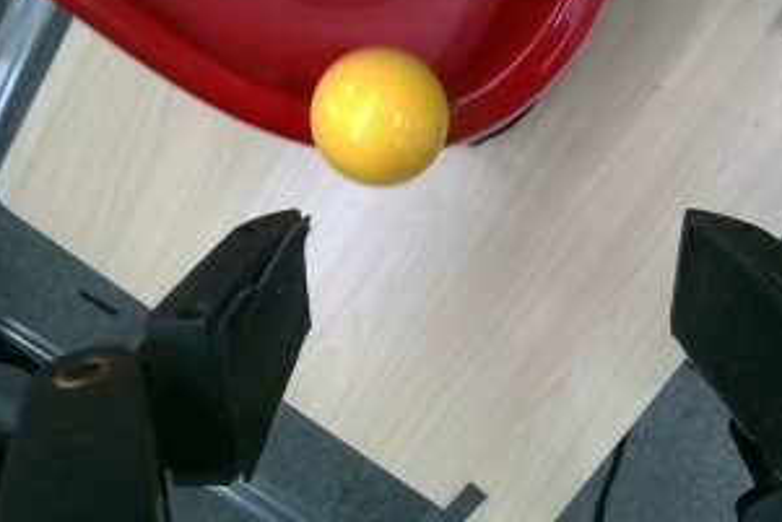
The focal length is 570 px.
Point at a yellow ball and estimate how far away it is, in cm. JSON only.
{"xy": [380, 118], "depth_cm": 11.6}
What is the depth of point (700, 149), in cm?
44.4
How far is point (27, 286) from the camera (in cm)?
120.7
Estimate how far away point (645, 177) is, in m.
0.452
